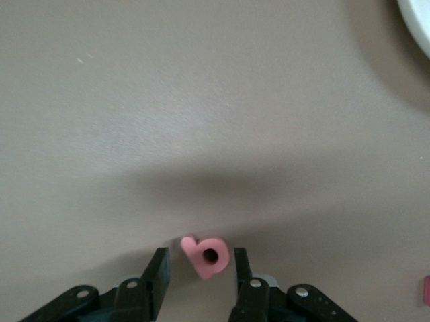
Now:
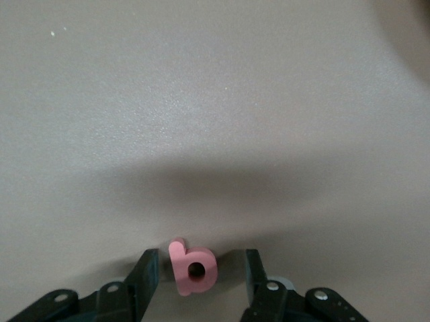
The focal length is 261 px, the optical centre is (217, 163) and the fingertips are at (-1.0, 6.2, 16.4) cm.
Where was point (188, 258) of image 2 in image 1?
[200, 246]
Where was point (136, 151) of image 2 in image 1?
[151, 160]
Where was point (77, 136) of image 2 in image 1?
[100, 147]
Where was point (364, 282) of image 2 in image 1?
[358, 266]
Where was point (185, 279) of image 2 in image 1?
[200, 264]
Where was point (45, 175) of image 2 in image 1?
[73, 181]
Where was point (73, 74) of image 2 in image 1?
[97, 94]
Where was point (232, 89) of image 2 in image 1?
[233, 105]
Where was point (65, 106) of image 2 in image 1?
[90, 122]
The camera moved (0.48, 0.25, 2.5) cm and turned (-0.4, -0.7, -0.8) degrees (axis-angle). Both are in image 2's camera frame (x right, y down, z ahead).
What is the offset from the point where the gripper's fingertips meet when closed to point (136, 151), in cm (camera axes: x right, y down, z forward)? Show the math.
Match in image 1: (151, 160)
Lens distortion: small
With the camera's turn undone = (151, 160) rotated by (0.4, 0.7, 0.8) degrees = (154, 157)
Shift in x = 154 − 136 = 18 px
Pixels from centre = 154 − 217 = -63 px
Depth = (focal length × move right − pixels from centre × move ahead) ÷ shift = (261 × 0.48 − (-63) × 2.5) ÷ 18 = (125.28 − (-157.5)) ÷ 18 = 282.78 ÷ 18 = 15.7 cm
Right of the camera = (x − centre x) × depth ÷ focal length = (136 − 217) × 15.7 ÷ 261 = -4.9 cm
Down from the camera = (y − centre y) × depth ÷ focal length = (151 − 163) × 15.7 ÷ 261 = -0.7 cm
Offset = (right, down, depth) − fingertips = (-4.9, -0.7, 15.7) − (-1.0, 6.2, 16.4) = (-3.9, -6.9, -0.7) cm
Would closing now pinch that exact spot? no
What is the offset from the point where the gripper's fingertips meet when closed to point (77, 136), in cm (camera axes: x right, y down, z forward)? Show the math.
Match in image 1: (100, 147)
Lens distortion: small
With the camera's turn undone = (100, 147) rotated by (0.4, 0.7, 0.8) degrees = (104, 144)
Shift in x = 104 − 77 = 27 px
Pixels from centre = 104 − 217 = -113 px
Depth = (focal length × move right − pixels from centre × move ahead) ÷ shift = (261 × 0.48 − (-113) × 2.5) ÷ 27 = (125.28 − (-282.5)) ÷ 27 = 407.78 ÷ 27 = 15.1 cm
Right of the camera = (x − centre x) × depth ÷ focal length = (77 − 217) × 15.1 ÷ 261 = -8.1 cm
Down from the camera = (y − centre y) × depth ÷ focal length = (136 − 163) × 15.1 ÷ 261 = -1.6 cm
Offset = (right, down, depth) − fingertips = (-8.1, -1.6, 15.1) − (-1.0, 6.2, 16.4) = (-7.1, -7.8, -1.3) cm
Would closing now pinch that exact spot? no
